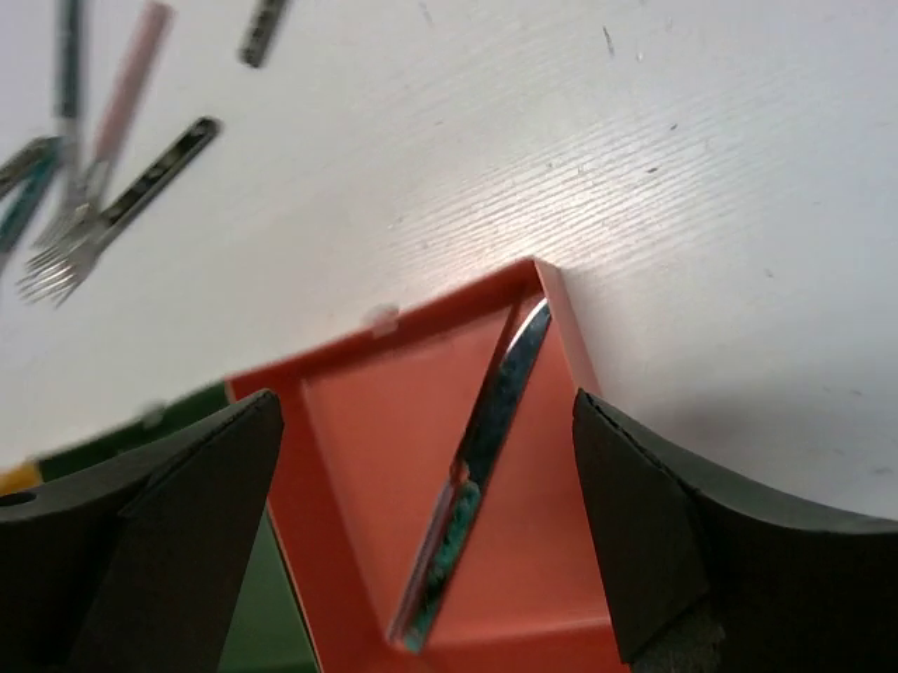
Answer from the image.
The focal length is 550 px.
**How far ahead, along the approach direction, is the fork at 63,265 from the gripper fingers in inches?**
9.2

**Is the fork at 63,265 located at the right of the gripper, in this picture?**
No.

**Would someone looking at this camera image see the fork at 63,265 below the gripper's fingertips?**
No.

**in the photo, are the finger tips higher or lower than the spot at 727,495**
Higher.

